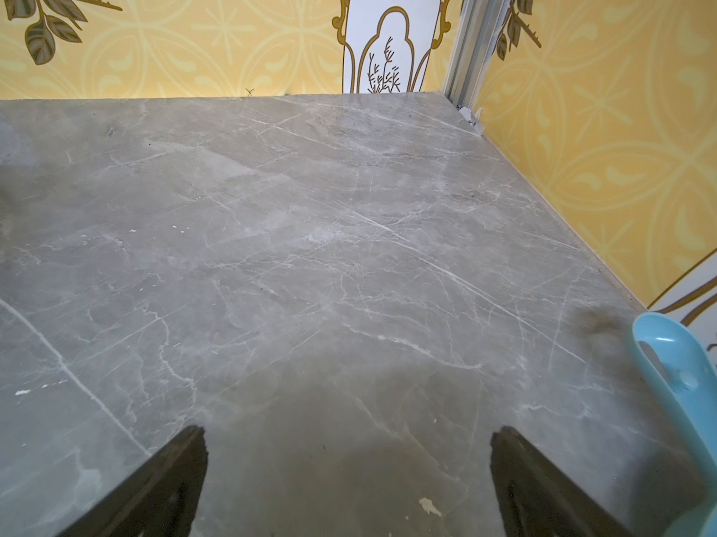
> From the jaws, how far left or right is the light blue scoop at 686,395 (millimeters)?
Right 174 mm.
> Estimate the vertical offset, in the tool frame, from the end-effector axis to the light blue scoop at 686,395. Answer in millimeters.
Down 33 mm.
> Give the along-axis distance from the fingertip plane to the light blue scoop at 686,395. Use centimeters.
~4.9 cm.
